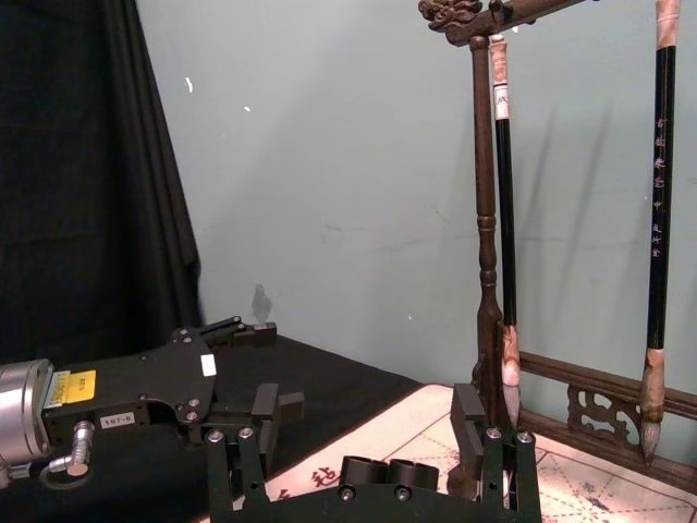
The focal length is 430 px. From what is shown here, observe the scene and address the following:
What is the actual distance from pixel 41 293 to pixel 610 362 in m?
0.87

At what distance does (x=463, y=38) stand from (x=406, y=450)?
1.115 feet

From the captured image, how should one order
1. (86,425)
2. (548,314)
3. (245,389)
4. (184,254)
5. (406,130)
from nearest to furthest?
(86,425) → (548,314) → (406,130) → (245,389) → (184,254)

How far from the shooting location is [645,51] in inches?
12.05

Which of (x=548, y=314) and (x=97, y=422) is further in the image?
(x=548, y=314)

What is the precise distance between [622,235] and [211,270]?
2.438ft

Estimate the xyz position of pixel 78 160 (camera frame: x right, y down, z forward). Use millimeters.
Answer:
(-499, -189, 796)

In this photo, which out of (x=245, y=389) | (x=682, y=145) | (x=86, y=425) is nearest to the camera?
(x=86, y=425)

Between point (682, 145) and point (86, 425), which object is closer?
point (86, 425)

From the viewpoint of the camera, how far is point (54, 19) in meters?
0.76

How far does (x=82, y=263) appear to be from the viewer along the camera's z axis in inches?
31.71

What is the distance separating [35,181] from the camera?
747mm

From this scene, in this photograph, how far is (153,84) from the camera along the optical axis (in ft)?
2.81

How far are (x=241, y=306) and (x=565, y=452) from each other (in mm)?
615

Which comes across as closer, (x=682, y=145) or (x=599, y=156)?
(x=682, y=145)

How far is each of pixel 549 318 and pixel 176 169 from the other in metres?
0.76

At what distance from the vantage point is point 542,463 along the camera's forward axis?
0.35m

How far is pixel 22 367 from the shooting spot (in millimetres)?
251

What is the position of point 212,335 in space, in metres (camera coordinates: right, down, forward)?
(-0.097, 0.054, 0.314)

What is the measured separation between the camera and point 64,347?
78.9cm

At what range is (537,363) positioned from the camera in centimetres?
30.0

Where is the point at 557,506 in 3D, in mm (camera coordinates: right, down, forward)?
(152, 176, 305)

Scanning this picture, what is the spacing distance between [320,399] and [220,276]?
1.467 ft
